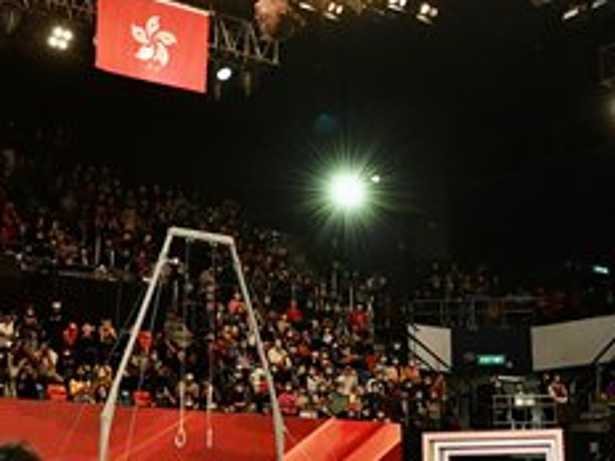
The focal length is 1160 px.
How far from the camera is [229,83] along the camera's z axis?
23380 mm

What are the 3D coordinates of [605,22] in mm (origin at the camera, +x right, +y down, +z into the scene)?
(5938, -4128, 22498)

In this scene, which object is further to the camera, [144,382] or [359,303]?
[359,303]

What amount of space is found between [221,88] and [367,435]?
28.6 feet

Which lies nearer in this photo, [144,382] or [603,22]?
[144,382]

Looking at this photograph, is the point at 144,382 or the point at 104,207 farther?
the point at 104,207

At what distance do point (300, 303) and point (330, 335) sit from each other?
173 centimetres

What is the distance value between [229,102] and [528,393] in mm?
9070

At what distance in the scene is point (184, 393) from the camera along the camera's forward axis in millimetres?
16271

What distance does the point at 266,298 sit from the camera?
21205 mm

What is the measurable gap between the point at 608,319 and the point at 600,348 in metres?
0.60

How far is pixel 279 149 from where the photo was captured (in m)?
25.4

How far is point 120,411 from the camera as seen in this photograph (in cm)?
1564

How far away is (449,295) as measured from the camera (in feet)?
80.6

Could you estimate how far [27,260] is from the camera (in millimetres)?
18897

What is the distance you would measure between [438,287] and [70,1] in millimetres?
10780

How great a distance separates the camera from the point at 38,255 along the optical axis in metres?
19.5

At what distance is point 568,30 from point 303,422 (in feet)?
34.3

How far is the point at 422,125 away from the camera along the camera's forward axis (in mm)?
26092

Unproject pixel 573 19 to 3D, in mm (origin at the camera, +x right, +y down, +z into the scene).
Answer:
(5208, -4105, 22111)

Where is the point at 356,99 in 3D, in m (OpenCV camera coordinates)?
(1.08, -2.88, 25.18)
